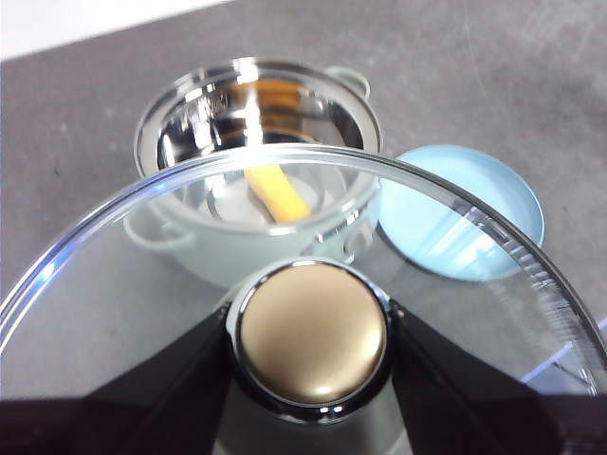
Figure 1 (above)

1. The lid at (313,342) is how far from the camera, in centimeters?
roughly 9.8 centimeters
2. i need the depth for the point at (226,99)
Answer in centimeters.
roughly 48.4 centimeters
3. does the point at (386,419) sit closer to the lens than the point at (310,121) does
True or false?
true
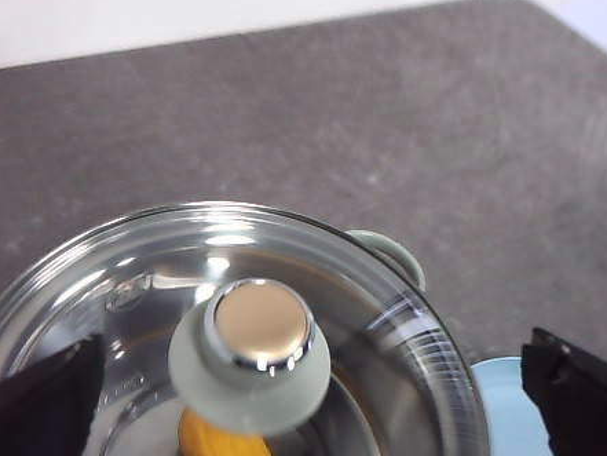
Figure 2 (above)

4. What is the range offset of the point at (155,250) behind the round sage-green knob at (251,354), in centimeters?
roughly 10.6 centimeters
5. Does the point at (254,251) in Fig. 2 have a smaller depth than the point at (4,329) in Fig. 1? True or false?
false
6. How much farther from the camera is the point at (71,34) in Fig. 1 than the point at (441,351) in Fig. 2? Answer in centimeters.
37.1 centimeters
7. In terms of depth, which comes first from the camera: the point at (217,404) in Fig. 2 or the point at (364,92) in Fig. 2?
the point at (217,404) in Fig. 2
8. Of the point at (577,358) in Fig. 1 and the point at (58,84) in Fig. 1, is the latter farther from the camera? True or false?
true
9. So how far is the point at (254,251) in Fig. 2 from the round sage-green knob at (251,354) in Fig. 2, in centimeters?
roughly 13.2 centimeters
